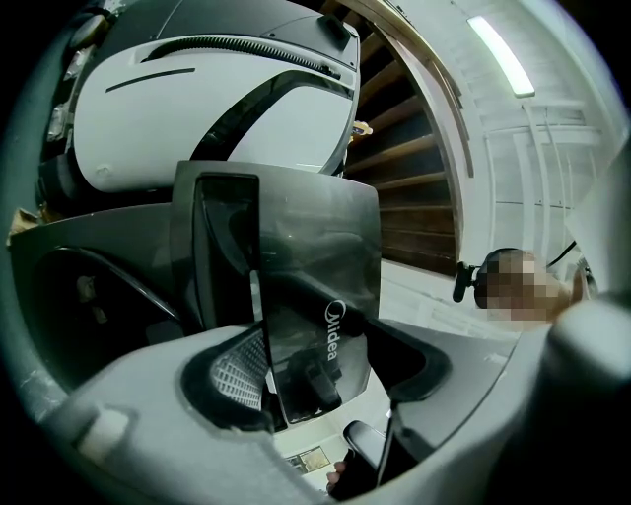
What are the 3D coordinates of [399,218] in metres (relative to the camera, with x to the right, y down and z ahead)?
(0.921, -0.351, 1.504)

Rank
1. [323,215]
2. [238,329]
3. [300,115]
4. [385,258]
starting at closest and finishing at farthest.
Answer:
1. [238,329]
2. [323,215]
3. [300,115]
4. [385,258]

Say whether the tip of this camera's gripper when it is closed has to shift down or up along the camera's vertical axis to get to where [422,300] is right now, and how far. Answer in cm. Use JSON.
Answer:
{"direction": "down", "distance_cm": 51.0}

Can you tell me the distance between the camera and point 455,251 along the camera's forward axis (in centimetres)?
110.4

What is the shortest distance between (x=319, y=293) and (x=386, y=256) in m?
2.24

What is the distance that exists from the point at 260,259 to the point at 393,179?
148.0cm

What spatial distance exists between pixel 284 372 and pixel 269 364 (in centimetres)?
1.3

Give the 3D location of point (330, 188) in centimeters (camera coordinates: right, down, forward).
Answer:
(1.0, -4.1, 9.5)

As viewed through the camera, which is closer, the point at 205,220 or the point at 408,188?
the point at 205,220

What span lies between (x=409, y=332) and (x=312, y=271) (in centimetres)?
6.6

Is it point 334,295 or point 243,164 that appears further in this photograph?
point 334,295

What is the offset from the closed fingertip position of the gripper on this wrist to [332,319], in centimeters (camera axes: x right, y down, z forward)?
(0.3, -0.7, -1.5)

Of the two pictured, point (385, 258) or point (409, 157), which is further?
point (385, 258)

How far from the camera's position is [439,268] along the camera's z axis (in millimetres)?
1373

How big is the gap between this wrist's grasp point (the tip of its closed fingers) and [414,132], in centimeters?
132.9

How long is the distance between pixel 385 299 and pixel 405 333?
2.47m

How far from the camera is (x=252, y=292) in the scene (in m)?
0.08

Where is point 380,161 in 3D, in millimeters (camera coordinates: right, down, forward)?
(605, -848, 1233)

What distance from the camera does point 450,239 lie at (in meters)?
1.14

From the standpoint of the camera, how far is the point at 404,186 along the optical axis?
124.7cm

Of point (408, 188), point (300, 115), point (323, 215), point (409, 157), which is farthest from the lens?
point (408, 188)

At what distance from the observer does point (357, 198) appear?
0.336 feet

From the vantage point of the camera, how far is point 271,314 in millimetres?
79

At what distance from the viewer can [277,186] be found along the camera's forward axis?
8.0cm

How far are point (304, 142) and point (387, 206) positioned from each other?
1357mm

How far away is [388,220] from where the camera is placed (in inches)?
64.69

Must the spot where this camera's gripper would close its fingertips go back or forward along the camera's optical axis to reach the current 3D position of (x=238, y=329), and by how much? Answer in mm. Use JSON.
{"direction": "back", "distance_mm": 41}
